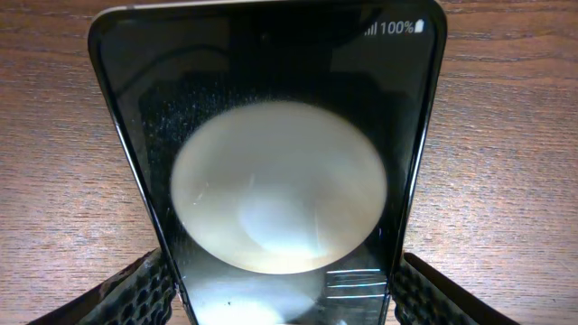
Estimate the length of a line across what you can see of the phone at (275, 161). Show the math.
True size ≈ 7.2 cm
Opposite edges: (129, 163), (418, 161)
Size in the image = √((418 - 129)² + (163 - 161)²) = 289 px
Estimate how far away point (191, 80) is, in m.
0.063
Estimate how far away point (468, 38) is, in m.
0.106
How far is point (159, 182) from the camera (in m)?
0.074
